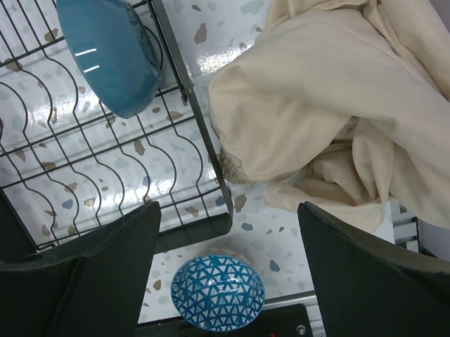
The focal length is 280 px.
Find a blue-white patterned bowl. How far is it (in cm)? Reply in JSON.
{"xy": [218, 289], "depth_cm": 39.3}
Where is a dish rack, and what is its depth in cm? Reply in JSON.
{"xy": [80, 166], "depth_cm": 36.2}
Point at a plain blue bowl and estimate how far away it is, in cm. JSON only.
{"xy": [105, 34], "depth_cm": 21.0}
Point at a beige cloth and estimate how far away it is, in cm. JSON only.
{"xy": [330, 61], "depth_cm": 21.0}
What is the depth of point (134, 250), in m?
0.111
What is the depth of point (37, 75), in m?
0.330
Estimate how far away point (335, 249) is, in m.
0.097
